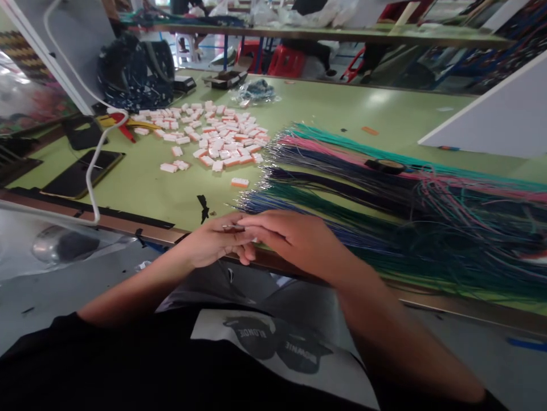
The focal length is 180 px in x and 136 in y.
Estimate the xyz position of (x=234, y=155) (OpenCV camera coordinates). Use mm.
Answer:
(-83, -142, 384)

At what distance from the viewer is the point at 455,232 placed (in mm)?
345

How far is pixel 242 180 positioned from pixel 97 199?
273 millimetres

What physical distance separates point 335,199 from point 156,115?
20.60 inches

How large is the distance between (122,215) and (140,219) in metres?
0.035

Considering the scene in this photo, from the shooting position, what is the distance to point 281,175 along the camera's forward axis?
1.257 feet

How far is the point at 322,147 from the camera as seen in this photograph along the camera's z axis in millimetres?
467

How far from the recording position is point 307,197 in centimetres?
36.1

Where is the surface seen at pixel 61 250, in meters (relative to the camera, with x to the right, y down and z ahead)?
(-0.537, 0.155, 0.330)

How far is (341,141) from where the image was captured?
19.88 inches

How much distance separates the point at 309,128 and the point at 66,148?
0.596m

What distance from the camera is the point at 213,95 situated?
592 millimetres

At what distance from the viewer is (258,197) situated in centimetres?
33.4

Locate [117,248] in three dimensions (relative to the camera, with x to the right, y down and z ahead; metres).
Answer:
(-0.472, 0.178, 0.447)

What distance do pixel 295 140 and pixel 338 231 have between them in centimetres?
29.2

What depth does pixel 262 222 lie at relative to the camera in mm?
187

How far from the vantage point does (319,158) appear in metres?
0.437

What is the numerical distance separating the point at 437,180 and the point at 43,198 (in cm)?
68.4
